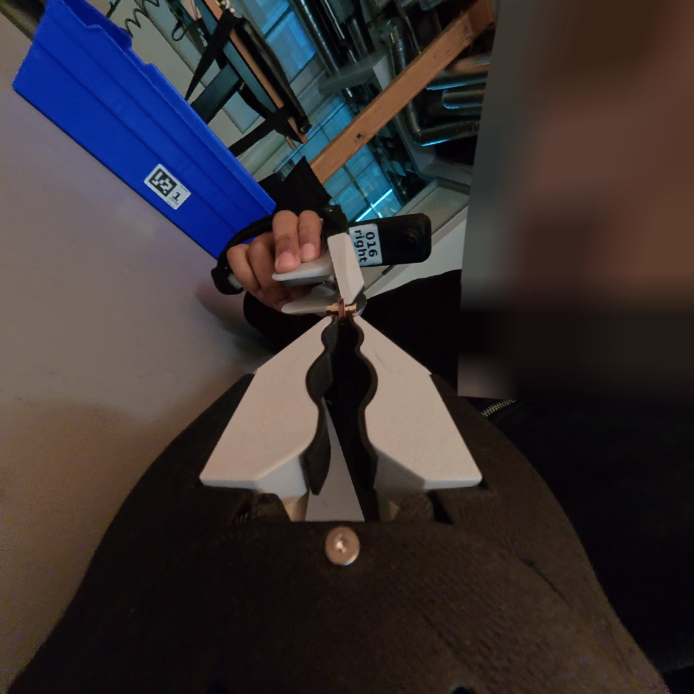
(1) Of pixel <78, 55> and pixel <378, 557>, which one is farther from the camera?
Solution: pixel <78, 55>
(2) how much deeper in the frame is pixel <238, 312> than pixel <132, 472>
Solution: about 0.221 metres
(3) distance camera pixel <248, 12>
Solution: about 4.628 metres
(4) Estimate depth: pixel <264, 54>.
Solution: about 1.179 metres
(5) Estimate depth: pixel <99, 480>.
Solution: about 0.128 metres
